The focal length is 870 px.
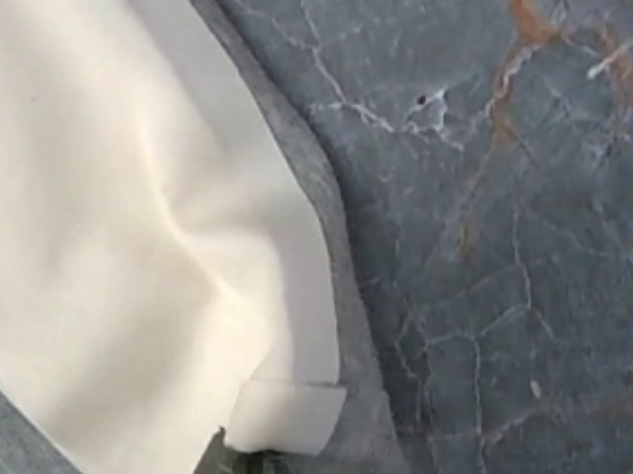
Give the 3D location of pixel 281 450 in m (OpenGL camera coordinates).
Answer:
(-0.005, -0.033, -0.133)

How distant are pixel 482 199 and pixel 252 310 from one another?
0.136 feet

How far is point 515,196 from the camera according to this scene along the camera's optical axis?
14.5cm

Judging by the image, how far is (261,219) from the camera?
0.449 ft

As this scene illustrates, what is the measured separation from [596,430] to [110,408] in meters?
0.09

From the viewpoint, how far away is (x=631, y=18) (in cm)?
13.8

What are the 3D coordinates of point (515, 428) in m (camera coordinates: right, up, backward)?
(0.035, -0.034, -0.152)

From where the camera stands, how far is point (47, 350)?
0.15 m

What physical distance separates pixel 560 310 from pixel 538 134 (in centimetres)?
2.9

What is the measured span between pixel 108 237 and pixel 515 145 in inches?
2.68

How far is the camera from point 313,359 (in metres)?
0.14

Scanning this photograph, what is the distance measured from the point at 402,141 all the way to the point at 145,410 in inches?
2.52

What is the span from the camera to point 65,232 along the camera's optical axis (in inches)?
5.76

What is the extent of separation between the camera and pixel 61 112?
0.469 feet

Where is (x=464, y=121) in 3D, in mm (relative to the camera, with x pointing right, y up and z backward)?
(23, 18, -144)

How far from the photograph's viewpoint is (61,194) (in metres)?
0.14

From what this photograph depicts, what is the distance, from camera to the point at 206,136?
0.448 feet

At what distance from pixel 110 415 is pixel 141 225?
35 millimetres
